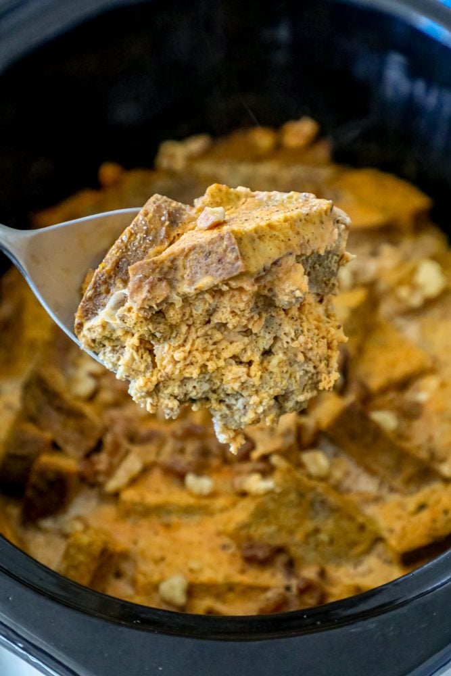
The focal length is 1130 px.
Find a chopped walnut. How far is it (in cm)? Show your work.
Position in the image: (180, 152)
Edge pixels: (155, 164), (211, 138)
Size in pixels = √((211 - 155)² + (164 - 138)²) = 62 px
Physical size ≈ 2.5 cm
Distance from the camera = focal length · physical size / size in pixels = 1130 · 2.5 / 62 = 45.6 cm
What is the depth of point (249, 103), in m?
0.456
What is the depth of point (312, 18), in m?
0.424
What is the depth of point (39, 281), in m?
0.351
